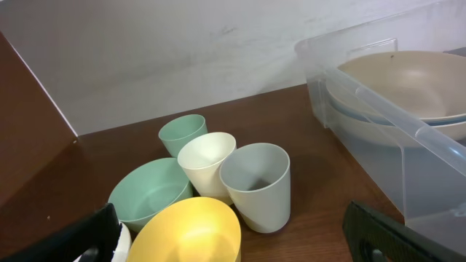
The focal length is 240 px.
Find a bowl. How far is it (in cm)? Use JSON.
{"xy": [191, 233], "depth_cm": 29.1}
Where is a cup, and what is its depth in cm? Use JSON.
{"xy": [255, 170], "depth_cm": 29.4}
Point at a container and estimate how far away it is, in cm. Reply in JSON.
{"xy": [429, 31], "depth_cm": 42.1}
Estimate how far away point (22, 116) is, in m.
0.57
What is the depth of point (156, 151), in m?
0.50
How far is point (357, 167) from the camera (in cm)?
31.9
